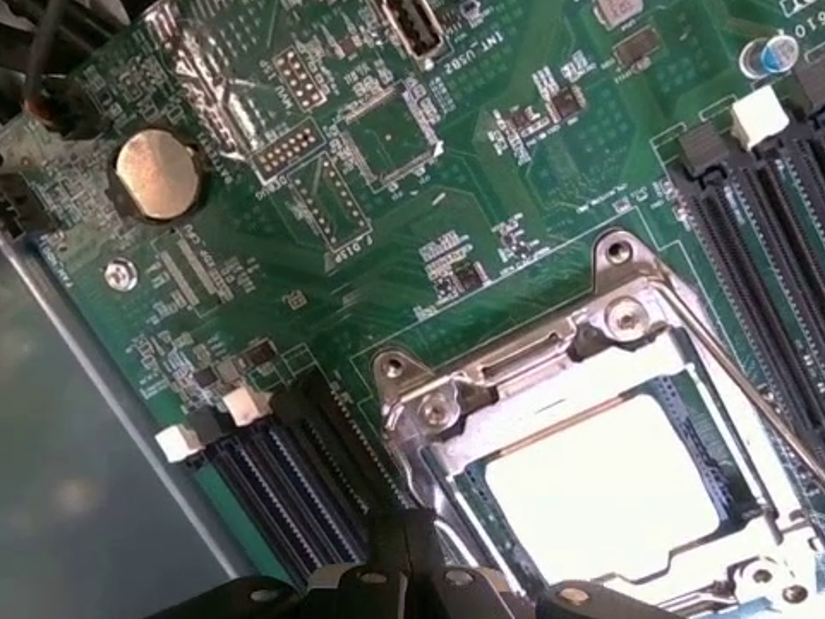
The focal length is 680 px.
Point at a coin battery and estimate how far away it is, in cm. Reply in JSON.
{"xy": [160, 174], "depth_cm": 15.0}
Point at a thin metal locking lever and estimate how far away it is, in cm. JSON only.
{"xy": [801, 456], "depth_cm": 14.6}
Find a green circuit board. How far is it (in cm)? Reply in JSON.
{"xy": [481, 246], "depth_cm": 14.8}
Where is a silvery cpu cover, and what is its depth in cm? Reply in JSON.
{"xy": [534, 371], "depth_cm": 14.8}
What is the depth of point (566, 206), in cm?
14.2
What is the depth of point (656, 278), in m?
0.139
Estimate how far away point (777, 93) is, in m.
0.118
